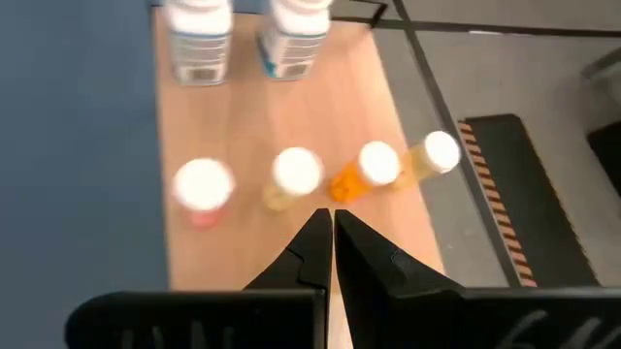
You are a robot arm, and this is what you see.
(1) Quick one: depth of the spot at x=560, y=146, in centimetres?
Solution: 184.7
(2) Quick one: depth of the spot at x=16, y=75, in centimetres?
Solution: 34.2
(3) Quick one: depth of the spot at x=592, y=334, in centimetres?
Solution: 3.9
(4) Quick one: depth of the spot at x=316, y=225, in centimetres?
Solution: 9.1
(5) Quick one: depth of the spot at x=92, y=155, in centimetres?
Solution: 33.7
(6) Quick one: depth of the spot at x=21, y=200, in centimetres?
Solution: 30.5
